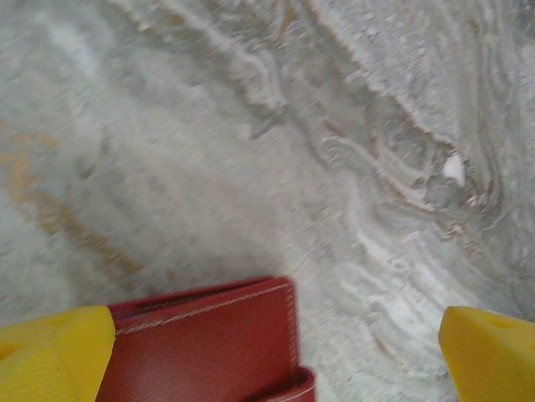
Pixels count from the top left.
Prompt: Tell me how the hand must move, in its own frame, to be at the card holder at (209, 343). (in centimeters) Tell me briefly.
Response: 2.3 cm left, 2.2 cm down and 1.2 cm forward, relative to the hand.

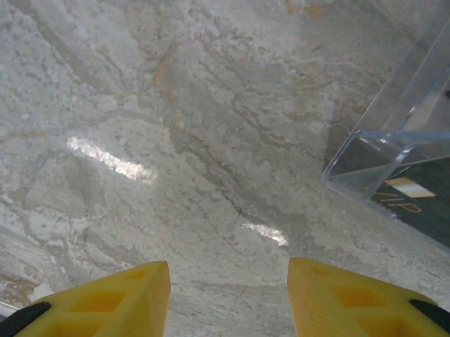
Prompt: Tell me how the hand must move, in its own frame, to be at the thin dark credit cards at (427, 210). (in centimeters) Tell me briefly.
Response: 7.9 cm right, 1.1 cm up and 2.0 cm forward, relative to the hand.

